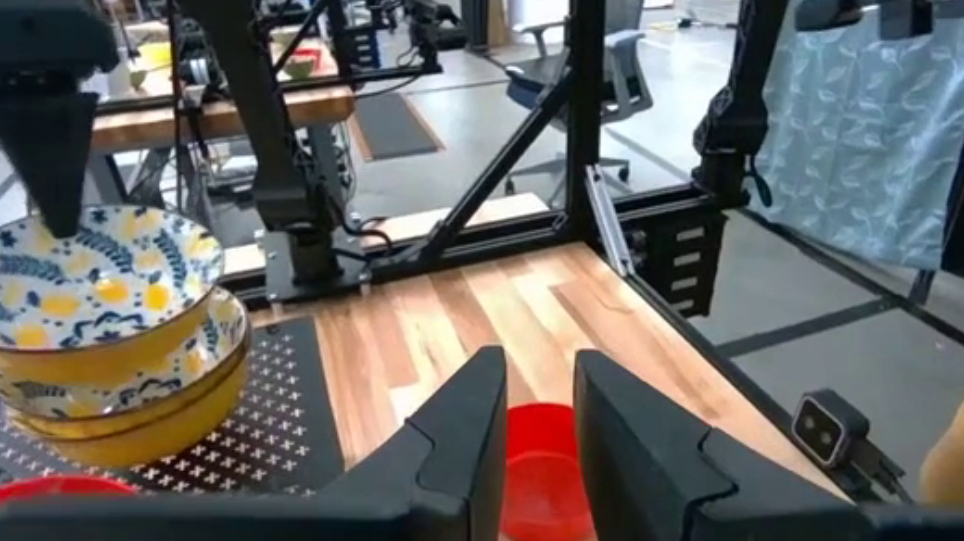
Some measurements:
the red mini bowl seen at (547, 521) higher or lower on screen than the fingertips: lower
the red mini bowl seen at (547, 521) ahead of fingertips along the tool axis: 249mm
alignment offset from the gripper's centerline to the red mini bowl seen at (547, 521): 27mm right; 258mm down
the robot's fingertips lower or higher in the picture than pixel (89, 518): higher
